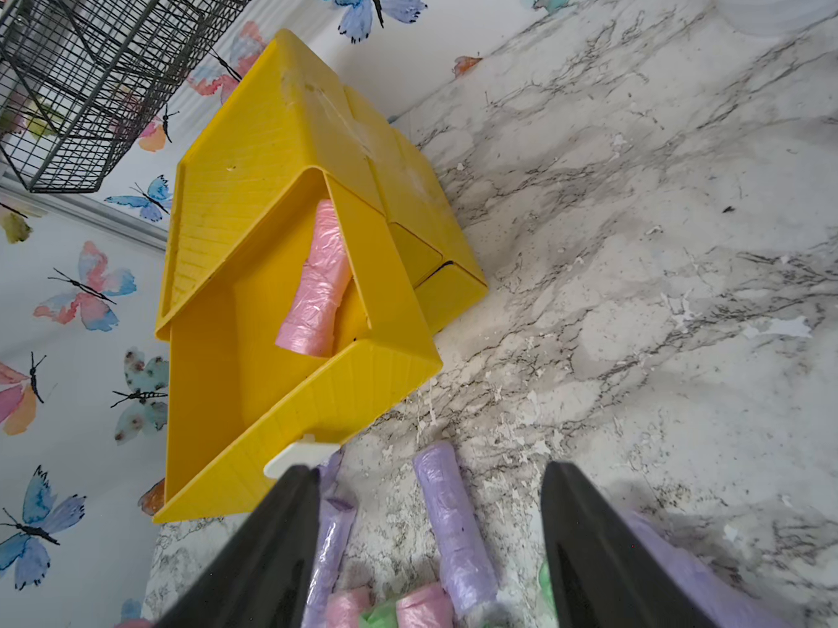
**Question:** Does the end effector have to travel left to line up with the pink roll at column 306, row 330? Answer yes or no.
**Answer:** Yes.

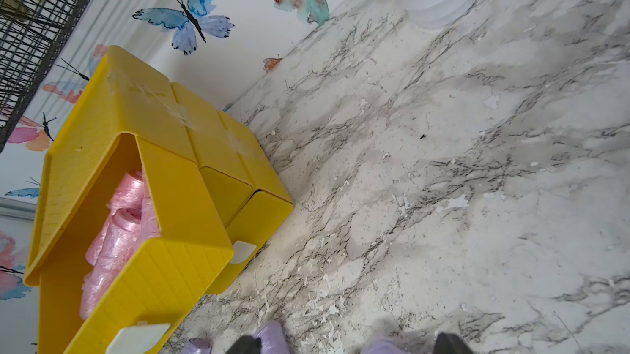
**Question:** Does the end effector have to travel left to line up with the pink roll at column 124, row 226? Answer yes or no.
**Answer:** Yes.

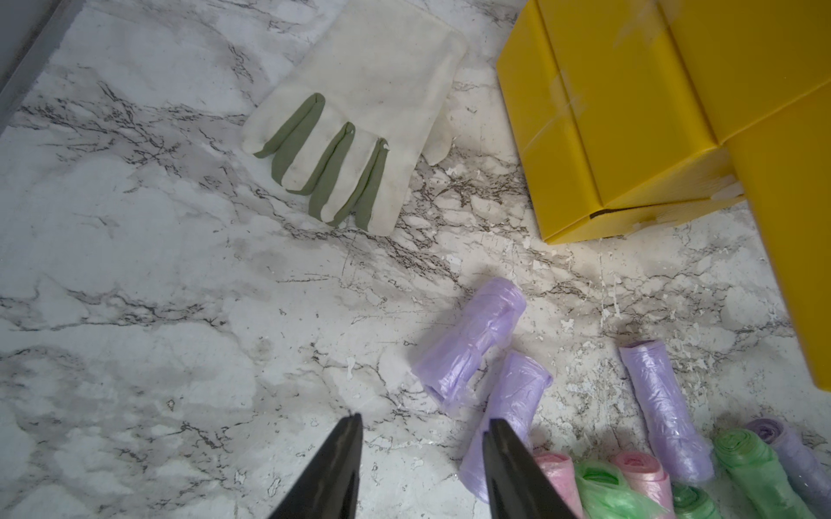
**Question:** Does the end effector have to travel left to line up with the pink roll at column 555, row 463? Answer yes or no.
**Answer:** No.

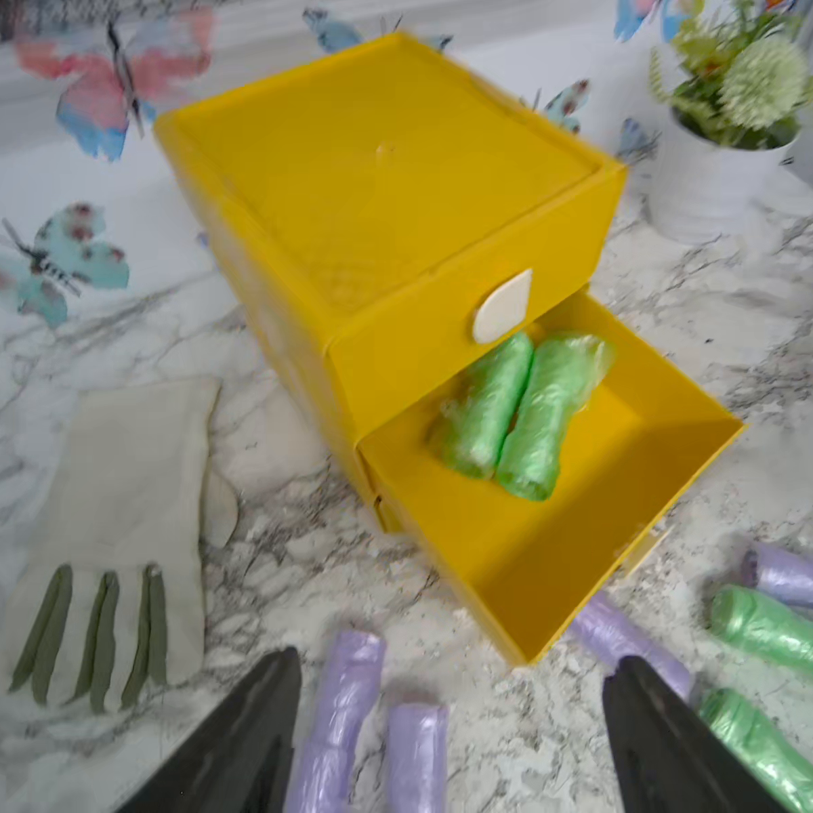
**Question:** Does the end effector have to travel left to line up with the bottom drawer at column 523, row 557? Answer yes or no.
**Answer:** No.

